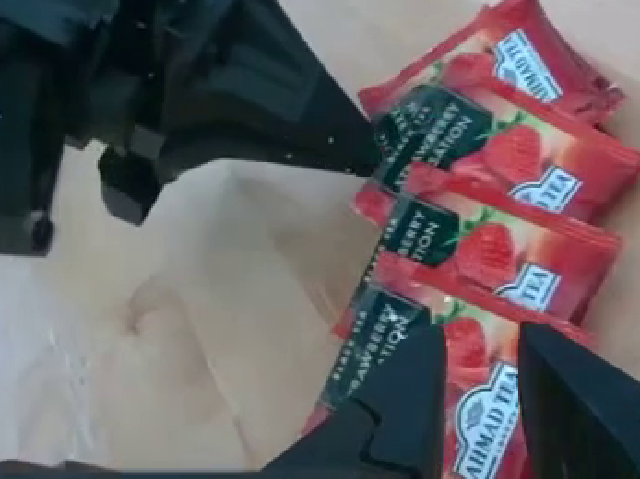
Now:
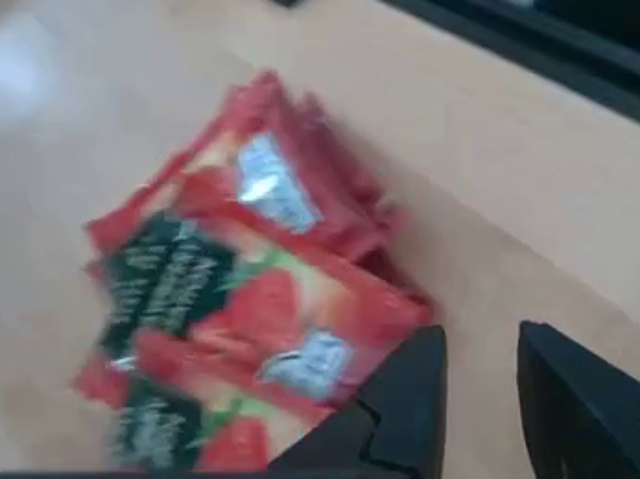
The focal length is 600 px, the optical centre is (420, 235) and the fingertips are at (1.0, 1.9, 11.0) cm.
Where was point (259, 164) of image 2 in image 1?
[513, 52]
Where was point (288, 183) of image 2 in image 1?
[537, 66]
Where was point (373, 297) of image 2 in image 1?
[601, 150]
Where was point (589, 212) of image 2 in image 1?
out of view
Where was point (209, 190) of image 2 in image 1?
[469, 70]
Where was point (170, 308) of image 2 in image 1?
[436, 150]
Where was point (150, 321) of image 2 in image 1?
[419, 159]
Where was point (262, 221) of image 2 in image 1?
[515, 92]
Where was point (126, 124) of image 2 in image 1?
[378, 45]
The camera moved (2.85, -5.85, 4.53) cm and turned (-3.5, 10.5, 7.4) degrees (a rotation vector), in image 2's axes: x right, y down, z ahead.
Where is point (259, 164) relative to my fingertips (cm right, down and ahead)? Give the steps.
Match in image 1: (513, 52)
Lens distortion: small
Without the rotation = (513, 52) rotated by (3.5, -10.5, -7.4) degrees = (376, 9)
Disparity in y = 9 − 164 = -155 px
Pixels from centre = 9 − 235 = -226 px
Depth = (focal length × move down − pixels from centre × move ahead) / disparity = (600 × (-5.85) − (-226) × 4.53) / (-155) = (-3510 − (-1023.78)) / (-155) = -2486.22 / (-155) = 16.0 cm
Right of the camera = (x − centre x) × depth / focal length = (259 − 420) × 16.0 / 600 = -4.3 cm
Down from the camera = (y − centre y) × depth / focal length = (164 − 235) × 16.0 / 600 = -1.9 cm
Offset = (right, down, depth) − fingertips = (-4.3, -1.9, 16.0) − (1.0, 1.9, 11.0) = (-5.3, -3.8, 5.0) cm
Between the fingers? no
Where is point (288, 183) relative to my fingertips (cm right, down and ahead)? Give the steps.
Match in image 1: (537, 66)
Lens distortion: small
Without the rotation = (537, 66) rotated by (3.5, -10.5, -7.4) degrees = (402, 22)
Disparity in y = 22 − 183 = -161 px
Pixels from centre = 22 − 235 = -213 px
Depth = (focal length × move down − pixels from centre × move ahead) / disparity = (600 × (-5.85) − (-213) × 4.53) / (-161) = (-3510 − (-964.89)) / (-161) = -2545.11 / (-161) = 15.8 cm
Right of the camera = (x − centre x) × depth / focal length = (288 − 420) × 15.8 / 600 = -3.5 cm
Down from the camera = (y − centre y) × depth / focal length = (183 − 235) × 15.8 / 600 = -1.4 cm
Offset = (right, down, depth) − fingertips = (-3.5, -1.4, 15.8) − (1.0, 1.9, 11.0) = (-4.5, -3.3, 4.8) cm
Between the fingers? no
